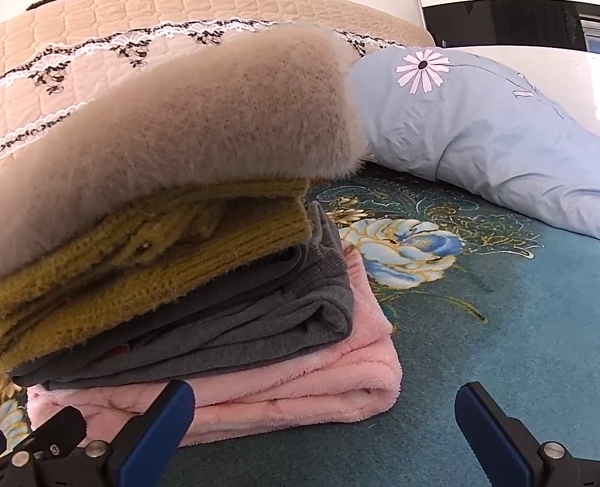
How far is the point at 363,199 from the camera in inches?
24.44

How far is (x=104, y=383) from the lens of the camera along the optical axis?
171 mm

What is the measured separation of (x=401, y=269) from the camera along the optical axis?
357 millimetres

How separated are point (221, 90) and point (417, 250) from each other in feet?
1.14

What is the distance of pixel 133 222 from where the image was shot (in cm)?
13.0

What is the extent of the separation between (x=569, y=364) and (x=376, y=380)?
0.16m

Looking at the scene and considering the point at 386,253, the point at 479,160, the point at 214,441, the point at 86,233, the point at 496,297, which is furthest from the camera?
the point at 479,160

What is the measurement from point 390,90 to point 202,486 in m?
0.77

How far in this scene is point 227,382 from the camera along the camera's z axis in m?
0.17

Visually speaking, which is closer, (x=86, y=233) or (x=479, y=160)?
(x=86, y=233)

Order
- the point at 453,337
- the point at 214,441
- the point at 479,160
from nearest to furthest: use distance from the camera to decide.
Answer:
the point at 214,441
the point at 453,337
the point at 479,160

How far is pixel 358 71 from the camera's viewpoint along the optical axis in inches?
28.60

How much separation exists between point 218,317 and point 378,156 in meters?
0.62

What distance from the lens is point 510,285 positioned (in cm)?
27.9

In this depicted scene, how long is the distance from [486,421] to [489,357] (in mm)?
159

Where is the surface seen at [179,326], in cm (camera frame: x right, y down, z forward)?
(-7.3, 4.7, 17.6)

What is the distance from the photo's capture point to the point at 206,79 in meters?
0.11

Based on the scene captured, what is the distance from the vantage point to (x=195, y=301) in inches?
6.74

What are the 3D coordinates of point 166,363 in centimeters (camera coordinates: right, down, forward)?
(-8.5, 7.1, 17.3)

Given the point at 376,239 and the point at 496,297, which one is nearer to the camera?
the point at 496,297

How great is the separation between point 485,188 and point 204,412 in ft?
1.83

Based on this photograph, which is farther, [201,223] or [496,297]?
[496,297]

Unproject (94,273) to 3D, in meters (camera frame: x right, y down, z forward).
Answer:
(-0.109, 0.011, 0.141)
